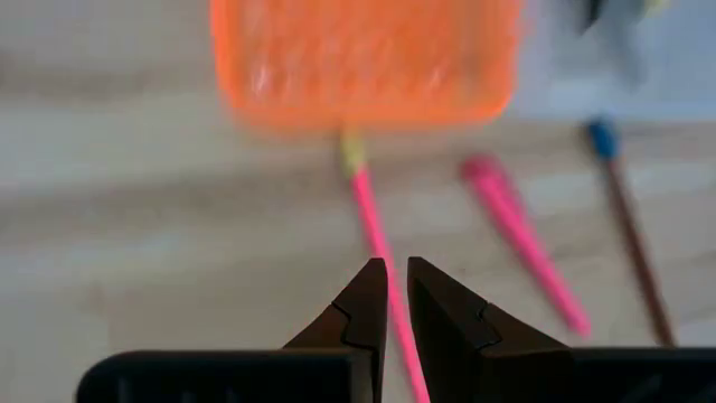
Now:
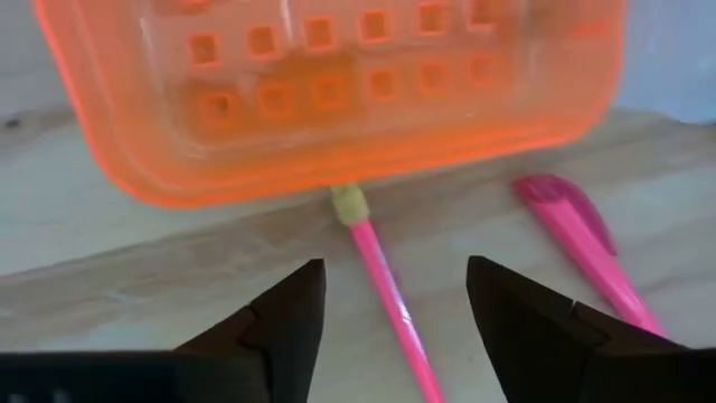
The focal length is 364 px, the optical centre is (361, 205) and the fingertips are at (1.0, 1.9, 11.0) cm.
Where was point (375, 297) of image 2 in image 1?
[363, 233]
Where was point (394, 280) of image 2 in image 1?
[379, 222]
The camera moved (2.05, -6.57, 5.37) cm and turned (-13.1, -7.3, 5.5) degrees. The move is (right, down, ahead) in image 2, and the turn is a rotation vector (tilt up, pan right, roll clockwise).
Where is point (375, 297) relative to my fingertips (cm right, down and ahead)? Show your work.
In image 1: (363, 233)
Lens distortion: small
Corrected for the turn = (363, 233) rotated by (13.1, 7.3, -5.5) degrees = (409, 147)
Parallax in y = 147 - 297 = -150 px
Pixels from centre = 147 - 205 = -58 px
Depth = (focal length · move down - pixels from centre · move ahead) / parallax = (364 · (-6.57) - (-58) · 5.37) / (-150) = (-2391.48 - (-311.46)) / (-150) = -2080.02 / (-150) = 13.9 cm
Right of the camera = (x - centre x) · depth / focal length = (375 - 361) · 13.9 / 364 = 0.5 cm
Down from the camera = (y - centre y) · depth / focal length = (297 - 205) · 13.9 / 364 = 3.5 cm
From the fingertips = (right, down, depth) - fingertips = (0.5, 3.5, 13.9) - (1.0, 1.9, 11.0) = (-0.5, 1.6, 2.9) cm
Is that point where the fingertips would close? no
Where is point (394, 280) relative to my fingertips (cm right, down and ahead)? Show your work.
In image 1: (379, 222)
Lens distortion: small
Corrected for the turn = (379, 222) rotated by (13.1, 7.3, -5.5) degrees = (424, 133)
Parallax in y = 133 - 280 = -147 px
Pixels from centre = 133 - 205 = -72 px
Depth = (focal length · move down - pixels from centre · move ahead) / parallax = (364 · (-6.57) - (-72) · 5.37) / (-147) = (-2391.48 - (-386.64)) / (-147) = -2004.84 / (-147) = 13.6 cm
Right of the camera = (x - centre x) · depth / focal length = (394 - 361) · 13.6 / 364 = 1.2 cm
Down from the camera = (y - centre y) · depth / focal length = (280 - 205) · 13.6 / 364 = 2.8 cm
From the fingertips = (right, down, depth) - fingertips = (1.2, 2.8, 13.6) - (1.0, 1.9, 11.0) = (0.2, 0.9, 2.6) cm
Is that point where the fingertips would close? no
